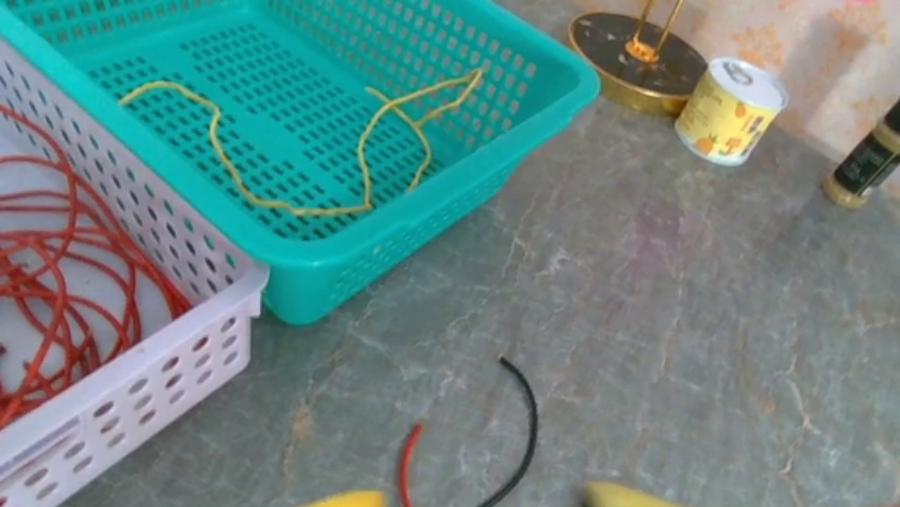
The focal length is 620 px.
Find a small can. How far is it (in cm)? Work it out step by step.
Pixel: (736, 101)
Endpoints: (705, 157), (757, 68)
Size in pixels = sqrt((757 - 705)^2 + (157 - 68)^2) = 103 px
Physical size: about 9.3 cm
Depth = focal length * physical size / size in pixels = 620 * 9.3 / 103 = 56.0 cm
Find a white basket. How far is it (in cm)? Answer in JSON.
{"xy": [18, 454], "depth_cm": 19.6}
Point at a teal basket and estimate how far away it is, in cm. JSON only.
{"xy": [283, 13], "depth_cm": 50.9}
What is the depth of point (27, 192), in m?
0.344
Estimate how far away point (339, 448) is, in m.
0.307
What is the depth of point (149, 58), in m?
0.456
